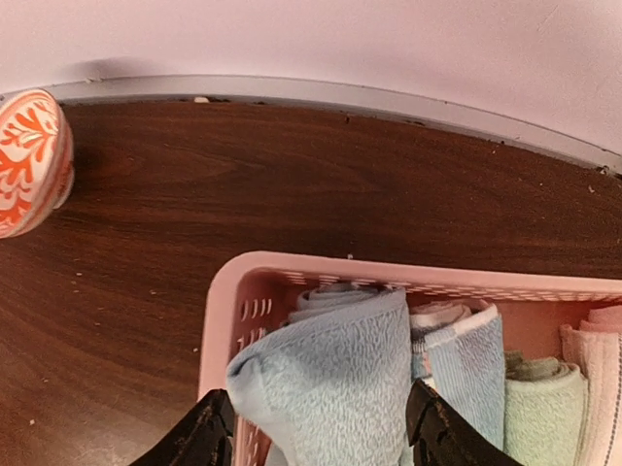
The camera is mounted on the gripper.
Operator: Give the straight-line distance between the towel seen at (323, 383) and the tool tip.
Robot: 2.6 centimetres
